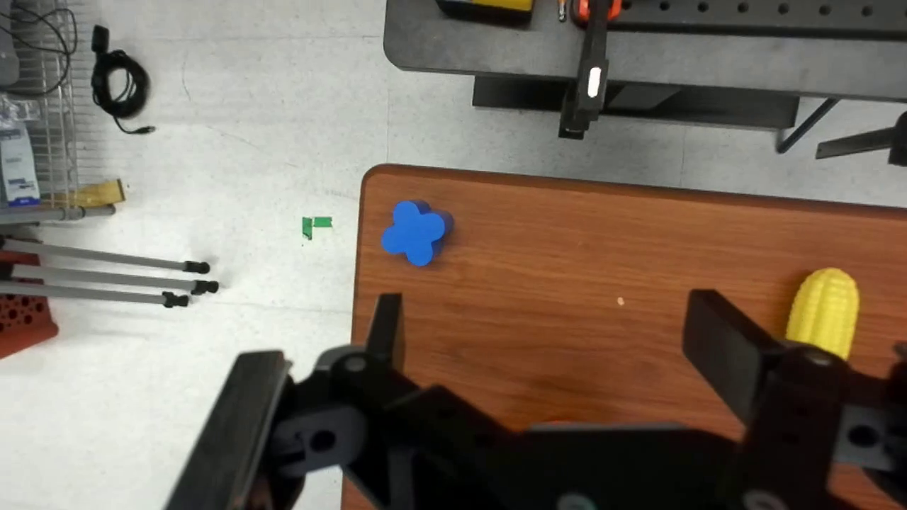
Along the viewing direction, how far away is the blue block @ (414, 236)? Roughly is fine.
34 centimeters
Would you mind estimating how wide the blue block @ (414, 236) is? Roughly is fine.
4 centimeters
